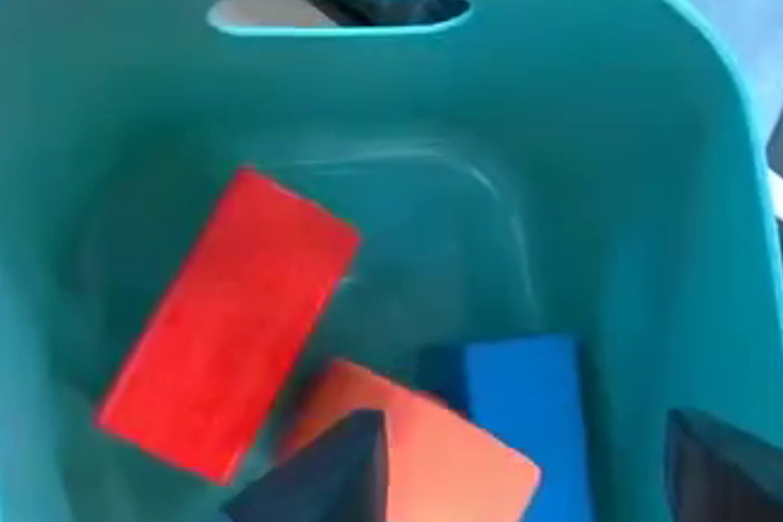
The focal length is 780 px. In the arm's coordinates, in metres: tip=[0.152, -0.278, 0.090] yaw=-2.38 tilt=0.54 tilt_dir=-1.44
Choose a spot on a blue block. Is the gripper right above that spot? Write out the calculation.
Blue block: at (525, 448)
Where the gripper would land: (421, 412)
Error right in the image ≈ 0.030 m
Error up in the image ≈ -0.011 m
Image right, in the arm's axes = (cos(yaw), sin(yaw)) = (cos(-2.38), sin(-2.38)) = (-0.724, -0.690)
Image up, in the arm's axes = (-sin(yaw), cos(yaw)) = (0.690, -0.724)
Move = error right * image right + error up * image up = 0.030 * (-0.724, -0.690) + (-0.011) * (0.690, -0.724) = (-0.029, -0.013) m
Target = tip + move = (0.152, -0.278) + (-0.029, -0.013) = (0.123, -0.291) m
Length of the move = sqrt((-0.029)^2 + (-0.013)^2) = 0.032 m
Lined up (within 0.02 m)? 0.032 >= 0.02, so no
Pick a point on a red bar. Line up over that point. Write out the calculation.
Red bar: at (231, 322)
Where the gripper would land: (421, 412)
Error right in the image ≈ -0.039 m
Error up in the image ≈ 0.017 m
Image right, in the arm's axes = (cos(yaw), sin(yaw)) = (cos(-2.38), sin(-2.38)) = (-0.724, -0.690)
Image up, in the arm's axes = (-sin(yaw), cos(yaw)) = (0.690, -0.724)
Move = error right * image right + error up * image up = -0.039 * (-0.724, -0.690) + 0.017 * (0.690, -0.724) = (0.040, 0.015) m
Target = tip + move = (0.152, -0.278) + (0.040, 0.015) = (0.192, -0.263) m
Length of the move = sqrt(0.040^2 + 0.015^2) = 0.043 m
Lined up before moving (within 0.02 m)? 0.043 >= 0.02, so no
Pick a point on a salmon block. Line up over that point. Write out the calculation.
Salmon block: at (429, 492)
Where the gripper would land: (421, 412)
Error right in the image ≈ 0.002 m
Error up in the image ≈ -0.017 m
Image right, in the arm's axes = (cos(yaw), sin(yaw)) = (cos(-2.38), sin(-2.38)) = (-0.724, -0.690)
Image up, in the arm's axes = (-sin(yaw), cos(yaw)) = (0.690, -0.724)
Move = error right * image right + error up * image up = 0.002 * (-0.724, -0.690) + (-0.017) * (0.690, -0.724) = (-0.013, 0.011) m
Target = tip + move = (0.152, -0.278) + (-0.013, 0.011) = (0.139, -0.267) m
Length of the move = sqrt((-0.013)^2 + 0.011^2) = 0.017 m
Lined up before moving (within 0.02 m)? 0.017 < 0.02, so yes
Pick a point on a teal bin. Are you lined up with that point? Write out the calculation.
Teal bin: at (748, 231)
Where the gripper would land: (421, 412)
Error right in the image ≈ 0.056 m
Error up in the image ≈ 0.036 m
Image right, in the arm's axes = (cos(yaw), sin(yaw)) = (cos(-2.38), sin(-2.38)) = (-0.724, -0.690)
Image up, in the arm's axes = (-sin(yaw), cos(yaw)) = (0.690, -0.724)
Move = error right * image right + error up * image up = 0.056 * (-0.724, -0.690) + 0.036 * (0.690, -0.724) = (-0.016, -0.065) m
Target = tip + move = (0.152, -0.278) + (-0.016, -0.065) = (0.136, -0.343) m
Length of the move = sqrt((-0.016)^2 + (-0.065)^2) = 0.067 m
Lined up (within 0.02 m)? 0.067 >= 0.02, so no
